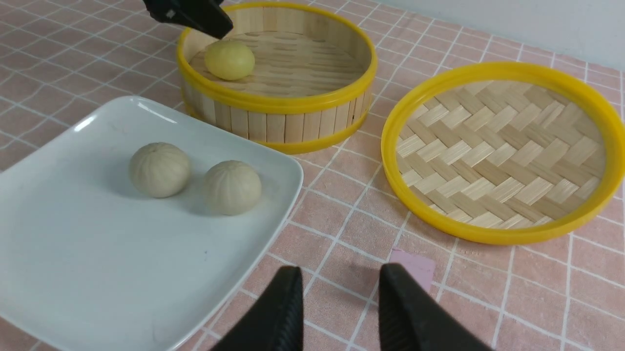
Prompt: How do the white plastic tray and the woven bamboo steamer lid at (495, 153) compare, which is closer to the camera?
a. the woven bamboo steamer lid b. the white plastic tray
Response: b. the white plastic tray

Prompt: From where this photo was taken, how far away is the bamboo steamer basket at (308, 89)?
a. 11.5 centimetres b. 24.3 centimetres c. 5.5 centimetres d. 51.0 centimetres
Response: d. 51.0 centimetres

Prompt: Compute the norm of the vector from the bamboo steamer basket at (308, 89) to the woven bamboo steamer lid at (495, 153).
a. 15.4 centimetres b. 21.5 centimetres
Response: b. 21.5 centimetres

